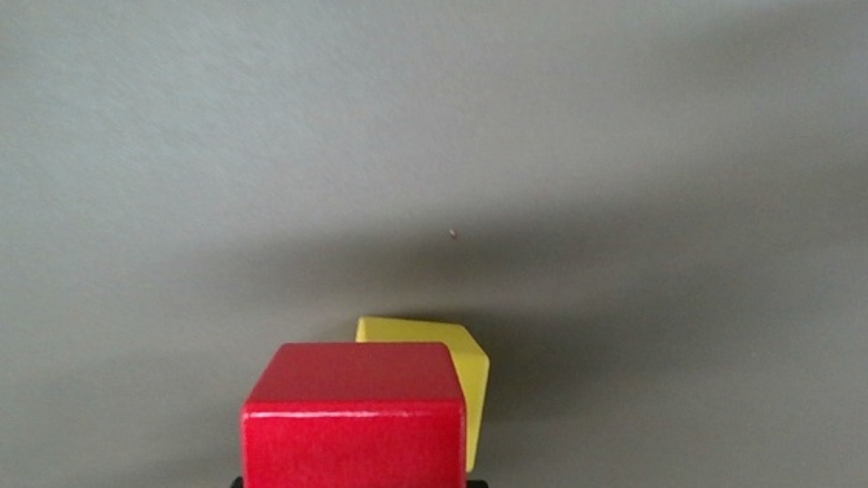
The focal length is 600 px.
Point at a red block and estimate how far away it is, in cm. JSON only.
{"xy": [352, 425], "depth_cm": 13.5}
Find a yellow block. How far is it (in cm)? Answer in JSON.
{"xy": [470, 359], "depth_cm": 23.8}
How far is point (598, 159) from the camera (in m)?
0.27
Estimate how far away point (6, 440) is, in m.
0.27
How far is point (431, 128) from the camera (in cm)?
25.9
